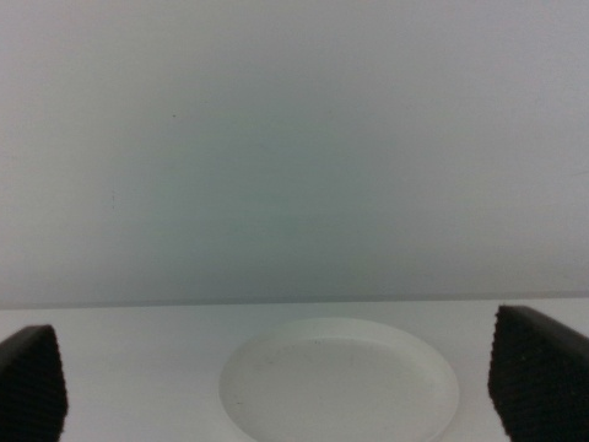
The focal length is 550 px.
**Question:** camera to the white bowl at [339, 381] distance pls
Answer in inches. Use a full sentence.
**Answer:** From the viewpoint of this photo, the white bowl at [339, 381] is 19.0 in away.

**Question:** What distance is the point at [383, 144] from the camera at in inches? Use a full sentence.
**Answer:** The distance between the lens and the point at [383, 144] is 24.3 in.

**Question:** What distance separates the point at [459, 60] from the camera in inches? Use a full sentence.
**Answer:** From the lens, the point at [459, 60] is about 23.2 in away.

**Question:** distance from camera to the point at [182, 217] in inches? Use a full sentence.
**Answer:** The distance between the lens and the point at [182, 217] is 25.1 in.

